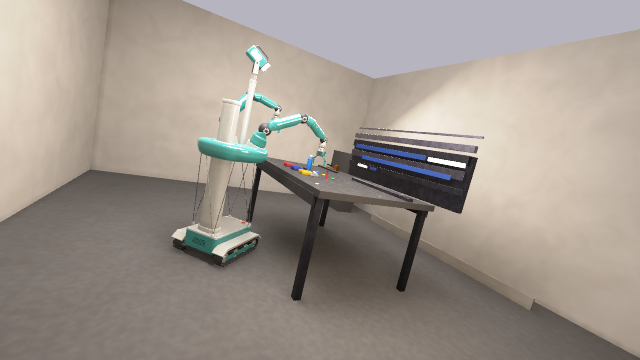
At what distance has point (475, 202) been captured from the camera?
345.7 centimetres

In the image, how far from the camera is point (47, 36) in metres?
2.25

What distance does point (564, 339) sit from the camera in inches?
85.09

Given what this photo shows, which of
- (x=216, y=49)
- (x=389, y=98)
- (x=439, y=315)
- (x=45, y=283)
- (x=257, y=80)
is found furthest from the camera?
(x=389, y=98)

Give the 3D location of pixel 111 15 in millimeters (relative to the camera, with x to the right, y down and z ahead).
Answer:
(-2841, -2241, 3659)

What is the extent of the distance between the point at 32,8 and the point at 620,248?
507.2 cm

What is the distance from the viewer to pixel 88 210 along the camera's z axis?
2.54 m

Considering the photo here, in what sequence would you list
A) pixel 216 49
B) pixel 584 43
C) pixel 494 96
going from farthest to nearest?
pixel 216 49, pixel 494 96, pixel 584 43

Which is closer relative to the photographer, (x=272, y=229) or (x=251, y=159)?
(x=251, y=159)

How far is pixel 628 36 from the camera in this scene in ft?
8.01

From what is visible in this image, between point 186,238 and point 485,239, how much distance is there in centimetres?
330.5

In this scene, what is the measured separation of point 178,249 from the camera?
219.6cm

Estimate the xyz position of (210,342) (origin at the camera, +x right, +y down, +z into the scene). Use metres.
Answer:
(-0.550, 0.817, 1.349)

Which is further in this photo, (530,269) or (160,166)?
(160,166)

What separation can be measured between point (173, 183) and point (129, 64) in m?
1.80

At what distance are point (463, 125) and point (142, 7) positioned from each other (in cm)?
480.6

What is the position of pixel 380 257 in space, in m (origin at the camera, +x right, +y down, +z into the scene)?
(0.685, 0.877, 3.040)

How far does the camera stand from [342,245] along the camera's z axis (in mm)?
3147

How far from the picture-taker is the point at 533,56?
310.0cm

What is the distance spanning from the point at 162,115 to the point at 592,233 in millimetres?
5442

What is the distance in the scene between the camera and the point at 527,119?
3066 mm

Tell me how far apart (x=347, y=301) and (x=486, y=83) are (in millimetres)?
3334
